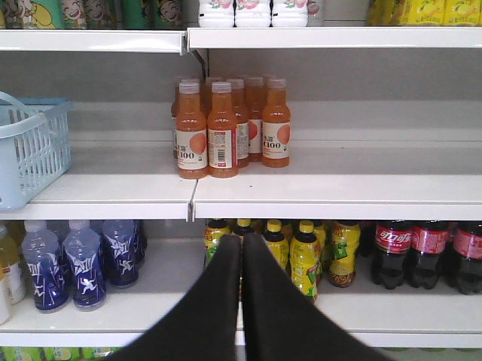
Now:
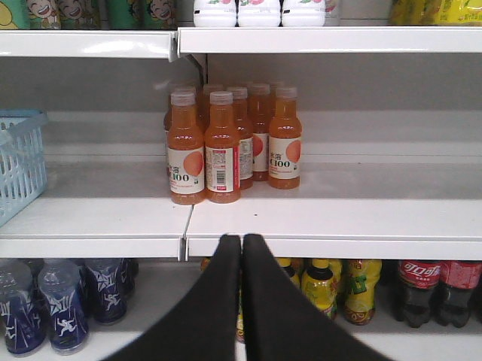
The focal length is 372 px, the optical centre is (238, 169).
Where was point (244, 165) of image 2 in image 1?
[241, 147]
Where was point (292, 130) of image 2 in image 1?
[282, 116]
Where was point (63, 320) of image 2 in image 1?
[85, 280]
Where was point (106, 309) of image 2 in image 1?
[121, 273]
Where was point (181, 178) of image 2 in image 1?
[188, 156]
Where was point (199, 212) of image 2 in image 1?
[203, 185]
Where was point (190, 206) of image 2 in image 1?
[195, 180]
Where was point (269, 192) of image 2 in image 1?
[262, 170]
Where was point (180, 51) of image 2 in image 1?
[189, 46]
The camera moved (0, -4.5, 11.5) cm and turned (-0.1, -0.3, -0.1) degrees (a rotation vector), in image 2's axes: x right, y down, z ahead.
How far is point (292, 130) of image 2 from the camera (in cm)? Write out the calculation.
Same point in image 1: (282, 116)
Lens distortion: small
With the camera's turn undone = (282, 116) rotated by (0.1, 0.3, 0.1) degrees = (284, 115)
Parallax in y = 115 − 130 = -15 px
Pixels from centre = 115 − 169 = -54 px
Depth = (focal length × move down − pixels from centre × move ahead) / parallax = (372 × (-4.5) − (-54) × 11.5) / (-15) = (-1674 − (-621)) / (-15) = -1053 / (-15) = 70.2 cm
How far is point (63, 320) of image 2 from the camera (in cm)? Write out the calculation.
Same point in image 1: (85, 280)
Lens distortion: small
With the camera's turn undone = (85, 280) rotated by (0.1, 0.3, 0.1) degrees = (87, 279)
Parallax in y = 279 − 320 = -41 px
Pixels from centre = 279 − 169 = 110 px
Depth = (focal length × move down − pixels from centre × move ahead) / parallax = (372 × (-4.5) − 110 × 11.5) / (-41) = (-1674 − 1265) / (-41) = -2939 / (-41) = 71.7 cm
